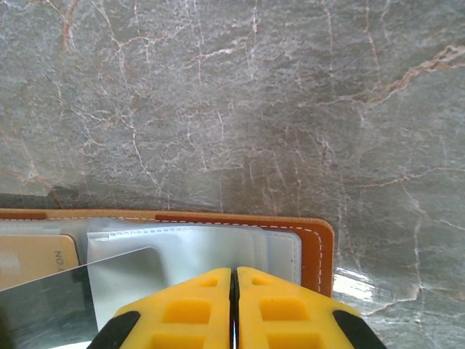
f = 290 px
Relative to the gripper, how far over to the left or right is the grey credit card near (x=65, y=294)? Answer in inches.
2.0 inches to the left.
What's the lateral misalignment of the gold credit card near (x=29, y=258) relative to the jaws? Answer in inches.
2.8 inches to the left.
